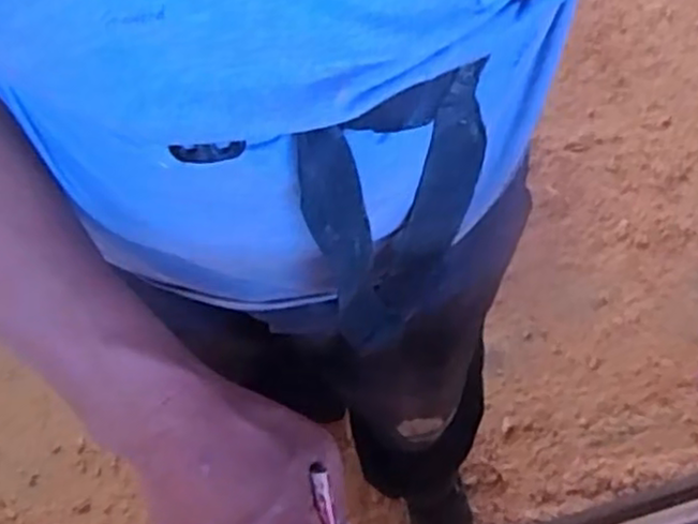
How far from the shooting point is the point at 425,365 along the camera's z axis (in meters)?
0.712

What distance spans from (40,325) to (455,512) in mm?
958

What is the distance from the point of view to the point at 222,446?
1.088ft

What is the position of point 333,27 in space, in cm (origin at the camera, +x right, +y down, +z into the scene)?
(-0.5, -7.3, 25.3)

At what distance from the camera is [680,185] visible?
56.50 inches

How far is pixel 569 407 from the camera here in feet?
4.240

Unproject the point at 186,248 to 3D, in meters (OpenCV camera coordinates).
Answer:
(-0.083, -0.005, 0.388)

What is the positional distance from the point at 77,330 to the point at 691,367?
122.3 cm

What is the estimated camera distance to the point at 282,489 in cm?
32.7

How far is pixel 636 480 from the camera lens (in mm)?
1244

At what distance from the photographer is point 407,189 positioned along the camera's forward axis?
1.156 ft

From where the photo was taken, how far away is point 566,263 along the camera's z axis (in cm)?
139.4

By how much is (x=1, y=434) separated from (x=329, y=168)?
115.1 centimetres

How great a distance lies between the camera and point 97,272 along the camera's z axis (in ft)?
1.107

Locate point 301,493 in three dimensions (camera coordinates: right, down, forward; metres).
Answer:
(-0.022, 0.105, 0.332)

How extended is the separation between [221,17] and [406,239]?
16.8 centimetres
